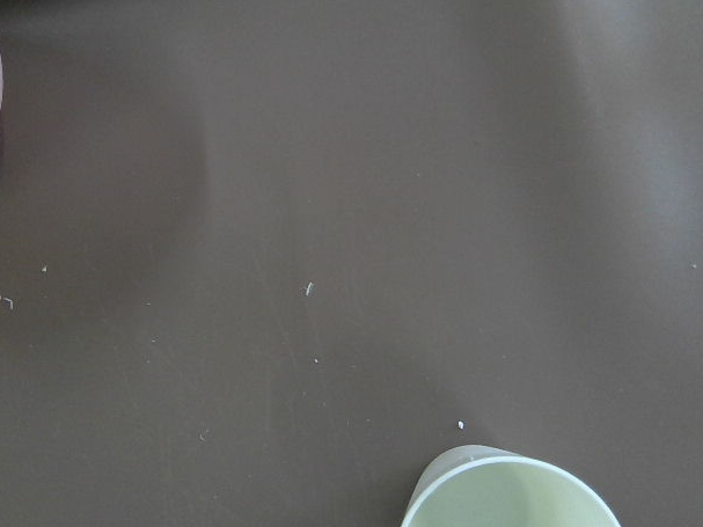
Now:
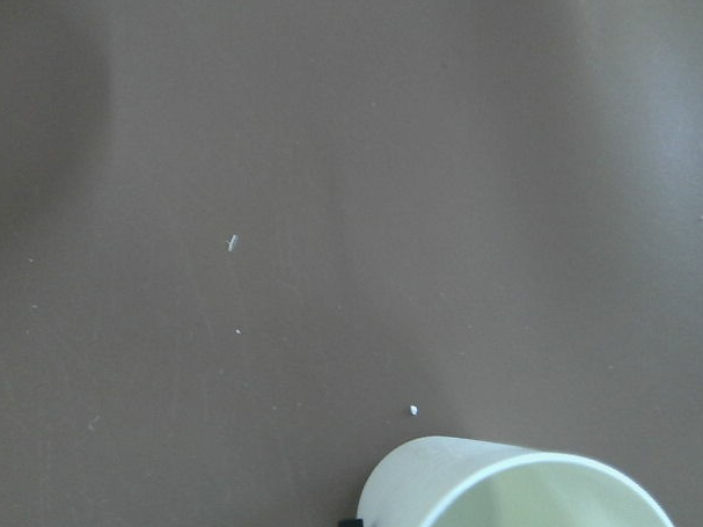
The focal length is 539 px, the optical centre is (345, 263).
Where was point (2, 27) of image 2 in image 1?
[119, 115]
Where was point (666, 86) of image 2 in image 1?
[661, 158]
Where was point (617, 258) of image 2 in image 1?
[623, 300]
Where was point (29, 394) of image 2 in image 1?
[151, 412]
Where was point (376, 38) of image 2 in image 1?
[423, 122]
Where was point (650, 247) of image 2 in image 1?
[650, 291]
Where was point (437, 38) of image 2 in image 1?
[472, 121]
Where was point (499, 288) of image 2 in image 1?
[527, 325]
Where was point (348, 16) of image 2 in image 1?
[399, 104]
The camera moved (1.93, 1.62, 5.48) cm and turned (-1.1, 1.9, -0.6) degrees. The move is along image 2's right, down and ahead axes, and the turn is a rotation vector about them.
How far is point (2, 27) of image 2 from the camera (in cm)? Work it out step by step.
In image 1: (119, 115)
Lens distortion: small
Corrected for the turn = (119, 115) rotated by (1.1, -1.9, 0.6) degrees = (98, 99)
Shift in x = 98 − 2 = 96 px
Pixels from centre = 98 − 345 = -247 px
Depth = (focal length × move right − pixels from centre × move ahead) ÷ shift = (539 × 1.93 − (-247) × 5.48) ÷ 96 = (1040.27 − (-1353.56)) ÷ 96 = 2393.83 ÷ 96 = 24.9 cm
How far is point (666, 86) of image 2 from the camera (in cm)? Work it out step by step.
In image 1: (661, 158)
Lens distortion: small
Corrected for the turn = (661, 158) rotated by (1.1, -1.9, 0.6) degrees = (640, 152)
Shift in y = 152 − 86 = 66 px
Pixels from centre = 152 − 263 = -111 px
Depth = (focal length × move down − pixels from centre × move ahead) ÷ shift = (539 × 1.62 − (-111) × 5.48) ÷ 66 = (873.18 − (-608.28)) ÷ 66 = 1481.46 ÷ 66 = 22.4 cm
